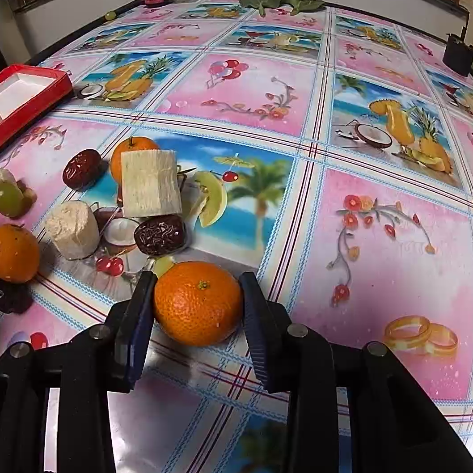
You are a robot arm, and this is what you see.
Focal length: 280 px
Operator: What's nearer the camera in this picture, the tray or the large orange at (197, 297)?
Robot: The large orange
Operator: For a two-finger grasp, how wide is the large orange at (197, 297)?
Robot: About 1.4 in
